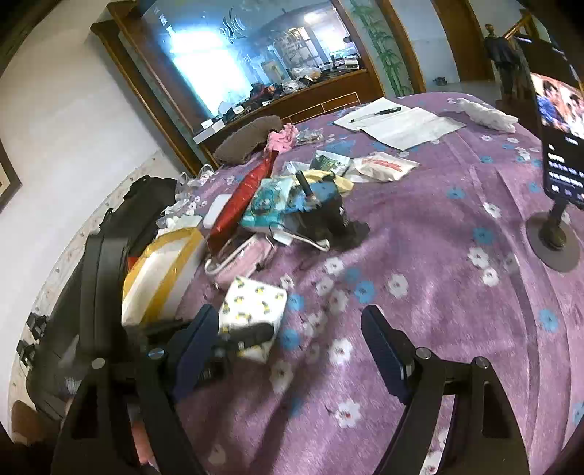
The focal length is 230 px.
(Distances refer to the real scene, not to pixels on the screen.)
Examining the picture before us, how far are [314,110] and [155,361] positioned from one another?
49.01 inches

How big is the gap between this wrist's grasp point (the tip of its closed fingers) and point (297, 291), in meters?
0.089

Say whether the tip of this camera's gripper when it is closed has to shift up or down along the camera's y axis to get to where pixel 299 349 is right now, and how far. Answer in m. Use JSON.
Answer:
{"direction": "down", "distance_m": 0.047}

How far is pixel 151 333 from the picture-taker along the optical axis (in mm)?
147

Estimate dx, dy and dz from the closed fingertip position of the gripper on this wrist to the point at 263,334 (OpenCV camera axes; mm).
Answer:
(-21, 31, 37)

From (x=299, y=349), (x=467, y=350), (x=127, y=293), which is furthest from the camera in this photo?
(x=127, y=293)

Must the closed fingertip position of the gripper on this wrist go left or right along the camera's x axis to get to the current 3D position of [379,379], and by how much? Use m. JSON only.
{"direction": "right", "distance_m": 0.061}

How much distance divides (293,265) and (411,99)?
0.584 meters

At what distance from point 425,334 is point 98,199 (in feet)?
5.608

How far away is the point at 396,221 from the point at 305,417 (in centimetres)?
20.3

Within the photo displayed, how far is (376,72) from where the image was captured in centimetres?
81.4

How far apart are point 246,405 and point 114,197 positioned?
5.364 ft

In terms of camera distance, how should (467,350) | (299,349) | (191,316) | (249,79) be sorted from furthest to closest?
(249,79)
(191,316)
(299,349)
(467,350)

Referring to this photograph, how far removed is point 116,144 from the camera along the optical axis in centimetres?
118.1

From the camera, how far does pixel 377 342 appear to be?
87 mm

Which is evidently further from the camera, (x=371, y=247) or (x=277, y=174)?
(x=277, y=174)

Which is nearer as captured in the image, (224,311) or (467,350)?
(467,350)

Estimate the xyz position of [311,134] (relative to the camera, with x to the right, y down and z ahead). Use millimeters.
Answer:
(53, -269, 488)

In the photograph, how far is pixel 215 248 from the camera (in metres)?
0.270

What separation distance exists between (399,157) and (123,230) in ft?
4.574

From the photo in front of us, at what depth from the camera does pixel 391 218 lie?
0.226 meters

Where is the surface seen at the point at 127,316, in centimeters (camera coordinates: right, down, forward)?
(-28.4, 12.1, 30.6)

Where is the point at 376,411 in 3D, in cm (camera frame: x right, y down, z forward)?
(5.7, 10.8, 11.1)

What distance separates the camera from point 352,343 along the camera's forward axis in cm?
15.5

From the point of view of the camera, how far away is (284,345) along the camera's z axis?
0.180 meters

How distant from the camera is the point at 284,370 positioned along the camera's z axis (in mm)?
164
